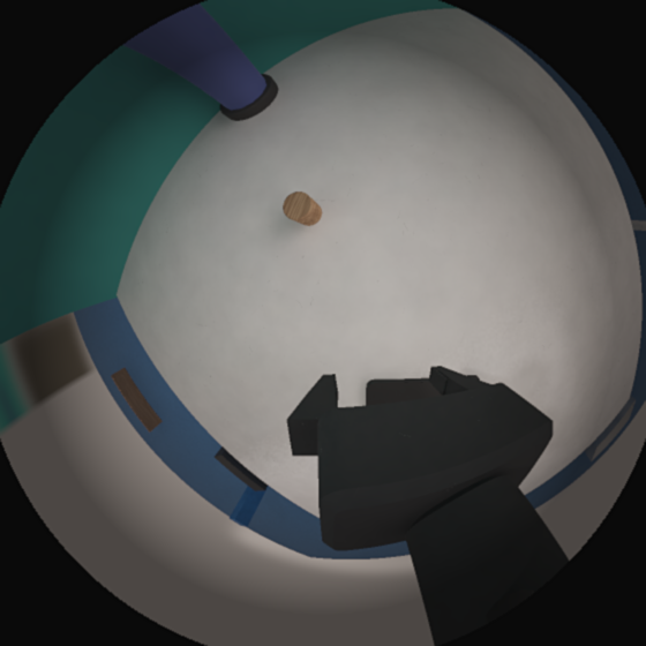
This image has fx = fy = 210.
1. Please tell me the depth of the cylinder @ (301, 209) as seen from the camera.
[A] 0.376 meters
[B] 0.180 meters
B
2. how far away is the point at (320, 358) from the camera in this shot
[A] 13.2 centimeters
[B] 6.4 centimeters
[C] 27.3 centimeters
C
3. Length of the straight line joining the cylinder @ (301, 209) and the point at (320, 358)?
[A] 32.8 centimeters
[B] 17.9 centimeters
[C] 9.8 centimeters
B
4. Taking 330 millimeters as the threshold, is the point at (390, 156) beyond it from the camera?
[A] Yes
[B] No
B
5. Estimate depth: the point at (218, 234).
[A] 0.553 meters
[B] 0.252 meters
B
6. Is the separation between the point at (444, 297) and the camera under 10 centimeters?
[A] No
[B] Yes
A
